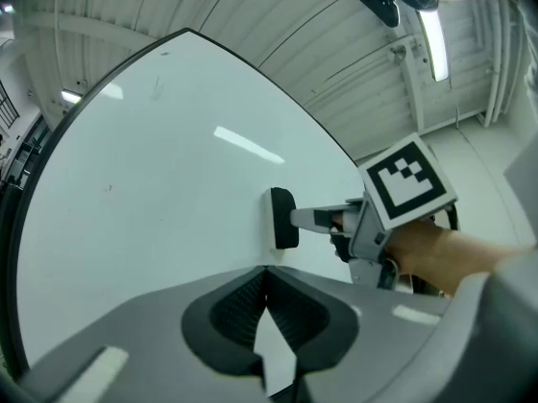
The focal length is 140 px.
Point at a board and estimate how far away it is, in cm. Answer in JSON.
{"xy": [154, 192], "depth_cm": 14.8}
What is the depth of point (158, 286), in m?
0.125
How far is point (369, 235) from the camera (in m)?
0.113
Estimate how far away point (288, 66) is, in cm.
103.4
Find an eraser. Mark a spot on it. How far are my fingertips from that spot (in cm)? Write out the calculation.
Where the fingertips would meet: pixel (278, 264), depth: about 11.0 cm
Eraser: pixel (282, 218), depth: about 24.1 cm
Forward = object depth - fingertip depth = 24.1 - 11.0 = 13.1 cm
Right of the fingertips: about 1.7 cm
Down from the fingertips: about -1.9 cm
Straight-line distance = sqrt(forward^2 + right^2 + down^2) = sqrt(13.1^2 + 1.7^2 + (-1.9)^2) = 13.3 cm
